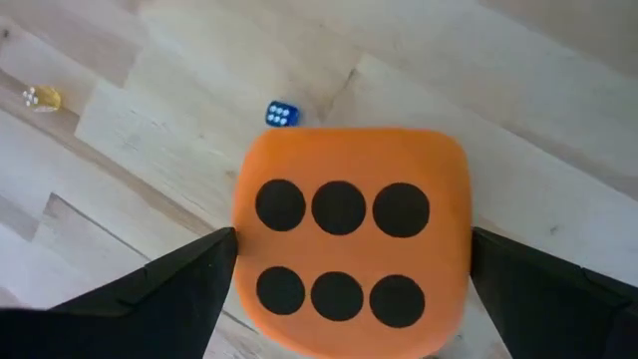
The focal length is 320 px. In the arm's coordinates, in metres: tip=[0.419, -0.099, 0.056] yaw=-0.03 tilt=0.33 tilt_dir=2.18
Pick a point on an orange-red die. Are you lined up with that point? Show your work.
Orange-red die: pixel (348, 164)
Spot straight below the gripper: (351, 239)
Gap right in the image ≈ -0.001 m
Gap up in the image ≈ 0.025 m
Image right, in the arm's axes = (cos(yaw), sin(yaw)) = (cos(-0.03), sin(-0.03)) = (1.000, -0.030)
Image up, in the arm's axes = (-sin(yaw), cos(yaw)) = (0.030, 1.000)
Move = gap right × image right + gap up × image up = -0.001 × (1.000, -0.030) + 0.025 × (0.030, 1.000) = (0.000, 0.025) m
New position = tip + move = (0.419, -0.099) + (0.000, 0.025) = (0.419, -0.074) m
Length of the move = √(0.000² + 0.025²) = 0.025 m
Lined up (within 0.02 m)? 0.025 ≥ 0.02, so no
